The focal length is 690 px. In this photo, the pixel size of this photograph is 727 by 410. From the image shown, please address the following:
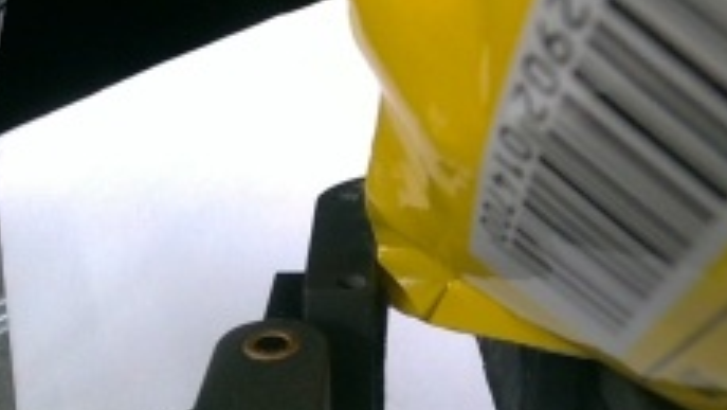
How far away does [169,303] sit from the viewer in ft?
0.929

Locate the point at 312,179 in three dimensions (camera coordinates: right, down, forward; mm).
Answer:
(-23, -12, 313)

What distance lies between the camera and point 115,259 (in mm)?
307

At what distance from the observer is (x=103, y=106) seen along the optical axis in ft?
1.282

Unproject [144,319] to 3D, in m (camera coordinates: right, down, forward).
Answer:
(-0.088, 0.046, 0.280)

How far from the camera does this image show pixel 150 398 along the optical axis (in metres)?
0.253

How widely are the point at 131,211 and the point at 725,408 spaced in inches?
11.92

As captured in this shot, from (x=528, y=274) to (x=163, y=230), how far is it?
0.875ft

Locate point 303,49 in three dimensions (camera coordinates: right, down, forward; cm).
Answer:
(-3.4, -8.7, 38.6)

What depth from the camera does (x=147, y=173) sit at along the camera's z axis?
13.52 inches

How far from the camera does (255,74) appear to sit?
37.9 cm

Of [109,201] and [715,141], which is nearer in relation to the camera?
[715,141]

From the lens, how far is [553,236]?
0.205ft

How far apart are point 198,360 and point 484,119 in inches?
8.75

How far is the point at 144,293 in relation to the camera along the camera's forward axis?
0.951ft

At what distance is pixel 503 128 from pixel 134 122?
34.6 cm

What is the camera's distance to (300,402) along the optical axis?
0.065 m

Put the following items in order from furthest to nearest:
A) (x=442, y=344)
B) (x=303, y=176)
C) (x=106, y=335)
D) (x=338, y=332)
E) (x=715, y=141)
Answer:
1. (x=303, y=176)
2. (x=106, y=335)
3. (x=442, y=344)
4. (x=338, y=332)
5. (x=715, y=141)

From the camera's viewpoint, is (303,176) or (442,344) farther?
(303,176)

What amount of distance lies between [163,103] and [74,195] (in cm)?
7.2

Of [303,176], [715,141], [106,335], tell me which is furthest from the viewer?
[303,176]

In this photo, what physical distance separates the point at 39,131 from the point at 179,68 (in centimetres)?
8.5

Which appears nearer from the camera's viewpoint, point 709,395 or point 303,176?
point 709,395
